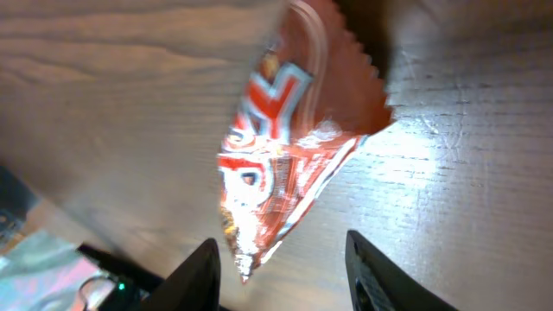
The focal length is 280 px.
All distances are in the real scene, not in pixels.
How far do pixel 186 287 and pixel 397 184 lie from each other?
0.097 meters

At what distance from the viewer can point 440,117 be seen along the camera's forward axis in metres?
0.095

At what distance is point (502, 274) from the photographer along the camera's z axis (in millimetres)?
130

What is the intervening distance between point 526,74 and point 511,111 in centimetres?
1.2

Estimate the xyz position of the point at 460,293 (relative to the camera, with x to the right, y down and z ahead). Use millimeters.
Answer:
(104, 77, 154)

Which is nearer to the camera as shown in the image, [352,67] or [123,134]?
[352,67]

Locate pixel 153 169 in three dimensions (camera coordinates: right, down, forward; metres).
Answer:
(-0.095, 0.012, 0.221)

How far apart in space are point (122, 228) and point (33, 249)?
75.8cm

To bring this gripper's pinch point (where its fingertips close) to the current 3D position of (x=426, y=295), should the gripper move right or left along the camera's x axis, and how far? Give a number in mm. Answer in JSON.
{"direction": "right", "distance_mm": 32}

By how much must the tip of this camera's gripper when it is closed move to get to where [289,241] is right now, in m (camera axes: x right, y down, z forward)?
(0.012, 0.027, 0.105)

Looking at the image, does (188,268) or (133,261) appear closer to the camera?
(188,268)

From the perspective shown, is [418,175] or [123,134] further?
[123,134]

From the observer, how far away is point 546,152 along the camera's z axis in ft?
0.288

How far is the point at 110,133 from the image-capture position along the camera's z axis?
21.3 centimetres

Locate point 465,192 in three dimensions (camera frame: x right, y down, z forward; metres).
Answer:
(0.076, 0.015, 0.110)

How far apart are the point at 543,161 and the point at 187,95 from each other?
14.6 centimetres

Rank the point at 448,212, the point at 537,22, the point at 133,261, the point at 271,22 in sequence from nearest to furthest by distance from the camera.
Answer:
the point at 537,22, the point at 271,22, the point at 448,212, the point at 133,261

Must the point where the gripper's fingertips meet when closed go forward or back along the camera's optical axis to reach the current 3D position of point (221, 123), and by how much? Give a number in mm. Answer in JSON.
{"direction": "forward", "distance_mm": 53}

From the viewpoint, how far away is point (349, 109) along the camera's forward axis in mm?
71

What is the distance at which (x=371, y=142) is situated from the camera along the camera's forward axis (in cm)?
11.5

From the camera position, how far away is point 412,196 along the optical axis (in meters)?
0.124

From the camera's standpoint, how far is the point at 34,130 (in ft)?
0.930

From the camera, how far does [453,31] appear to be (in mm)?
78

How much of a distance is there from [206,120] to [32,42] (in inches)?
5.15

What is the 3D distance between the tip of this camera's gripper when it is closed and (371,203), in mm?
66

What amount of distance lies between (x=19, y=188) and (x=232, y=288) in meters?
0.436

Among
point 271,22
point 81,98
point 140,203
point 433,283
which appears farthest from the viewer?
point 140,203
